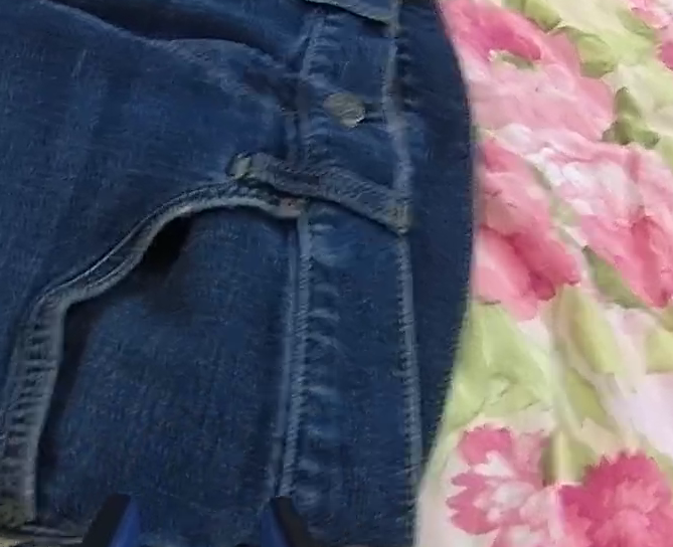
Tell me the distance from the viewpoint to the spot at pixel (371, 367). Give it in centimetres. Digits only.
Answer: 20.5
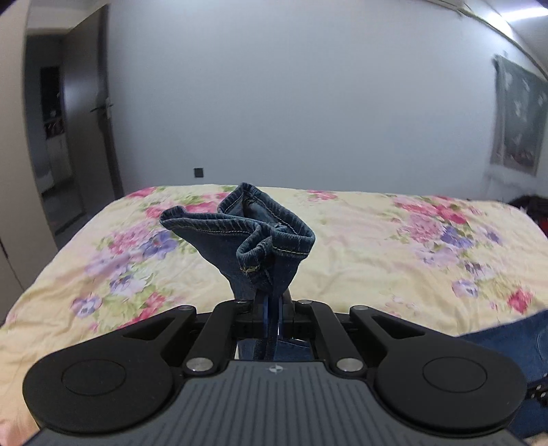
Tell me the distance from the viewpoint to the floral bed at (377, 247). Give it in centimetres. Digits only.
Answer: 58.3
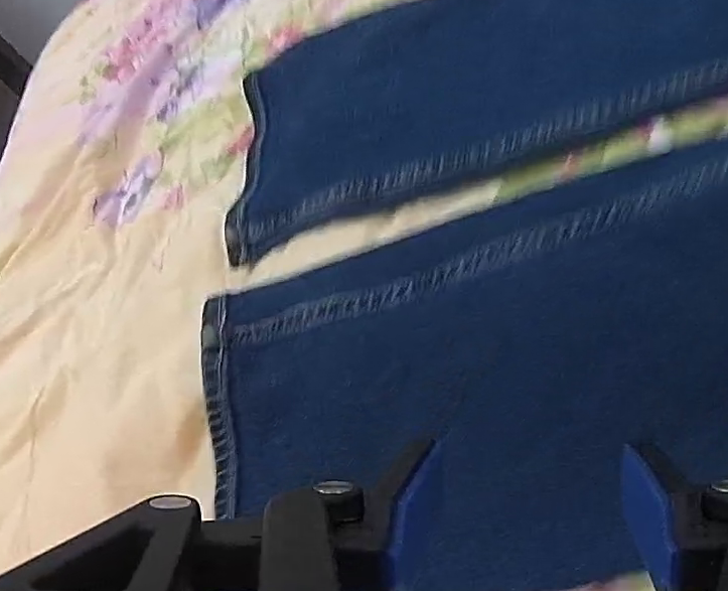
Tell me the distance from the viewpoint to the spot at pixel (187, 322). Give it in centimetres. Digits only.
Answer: 43.7
